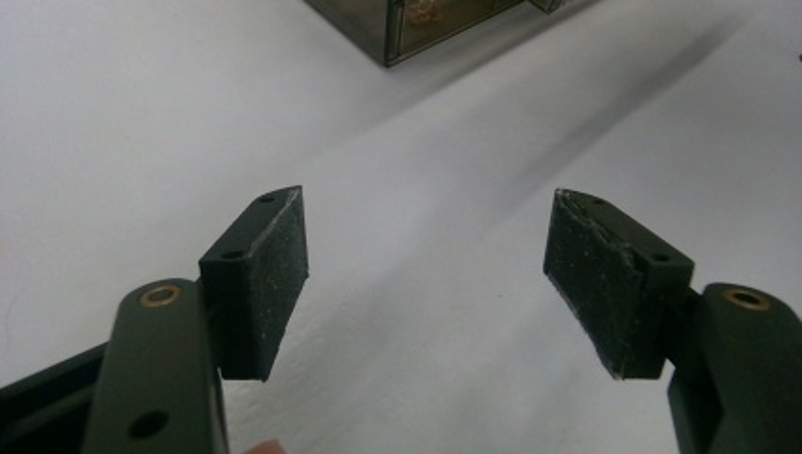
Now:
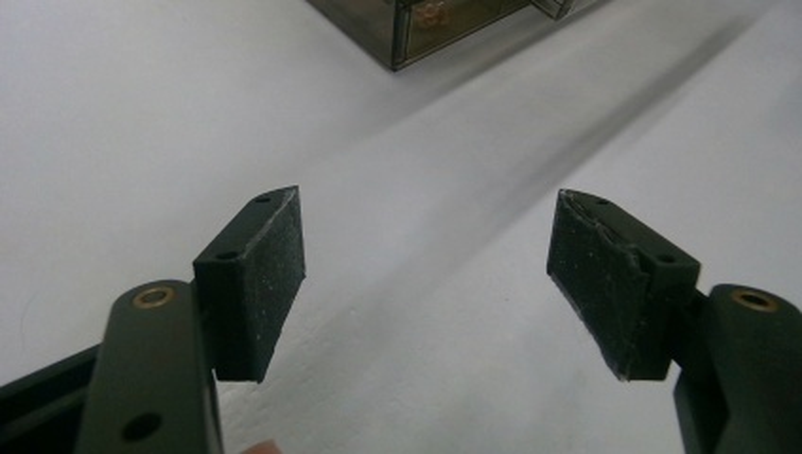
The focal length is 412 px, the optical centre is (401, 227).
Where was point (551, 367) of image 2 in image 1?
[545, 363]
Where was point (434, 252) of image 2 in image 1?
[427, 248]
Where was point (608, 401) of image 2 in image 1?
[602, 397]
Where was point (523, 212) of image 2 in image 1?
[516, 208]
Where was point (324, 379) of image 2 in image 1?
[316, 376]
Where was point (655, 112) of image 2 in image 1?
[649, 108]
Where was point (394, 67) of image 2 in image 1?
[387, 63]
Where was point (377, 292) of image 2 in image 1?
[369, 288]
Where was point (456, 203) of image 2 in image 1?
[450, 199]
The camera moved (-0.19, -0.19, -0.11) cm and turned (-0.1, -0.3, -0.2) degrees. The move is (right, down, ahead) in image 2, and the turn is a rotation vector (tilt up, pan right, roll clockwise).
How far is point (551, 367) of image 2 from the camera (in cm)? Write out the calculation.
In image 1: (545, 363)
Lens distortion: small
Corrected for the turn = (545, 363) rotated by (0.1, 0.3, 0.2) degrees = (547, 363)
Parallax in x = 547 − 551 = -4 px, too small to triangulate
Depth by eye ≈ 14.1 cm
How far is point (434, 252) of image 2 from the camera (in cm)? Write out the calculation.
In image 1: (427, 248)
Lens distortion: small
Corrected for the turn = (427, 248) rotated by (0.1, 0.3, 0.2) degrees = (429, 247)
Parallax in x = 429 − 434 = -5 px, too small to triangulate
Depth by eye ≈ 15.9 cm
